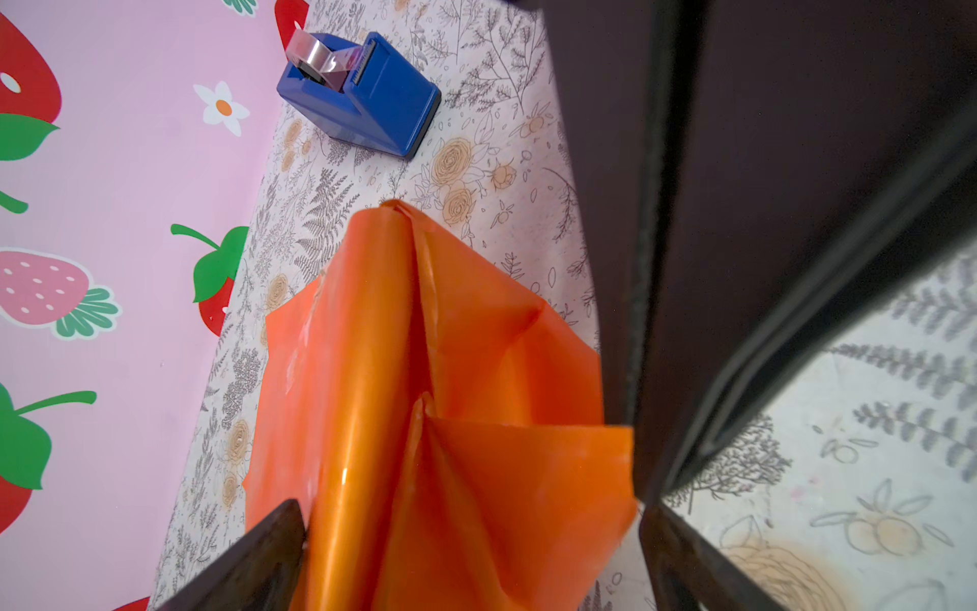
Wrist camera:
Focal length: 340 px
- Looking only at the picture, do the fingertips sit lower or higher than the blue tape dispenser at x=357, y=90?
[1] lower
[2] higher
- [1] lower
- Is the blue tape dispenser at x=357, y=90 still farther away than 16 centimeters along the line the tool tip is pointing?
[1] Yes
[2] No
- [1] Yes
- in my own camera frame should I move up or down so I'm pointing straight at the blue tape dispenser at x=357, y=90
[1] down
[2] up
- [2] up
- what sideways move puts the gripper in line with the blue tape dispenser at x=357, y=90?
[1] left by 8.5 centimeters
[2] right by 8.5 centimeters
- [1] left by 8.5 centimeters
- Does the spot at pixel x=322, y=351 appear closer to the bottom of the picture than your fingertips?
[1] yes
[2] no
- [2] no
